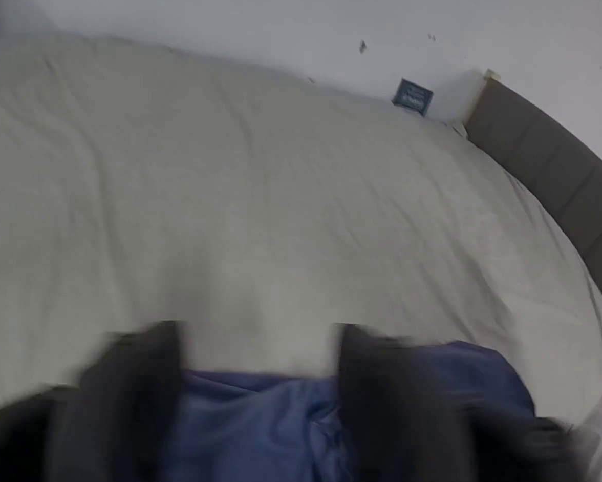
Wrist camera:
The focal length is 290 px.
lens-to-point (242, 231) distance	13.8 in
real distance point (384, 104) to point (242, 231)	37.4 in
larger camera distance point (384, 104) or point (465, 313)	point (384, 104)
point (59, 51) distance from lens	19.8 in
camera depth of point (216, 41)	32.9 in
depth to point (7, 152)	10.3 in
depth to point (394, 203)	20.5 in
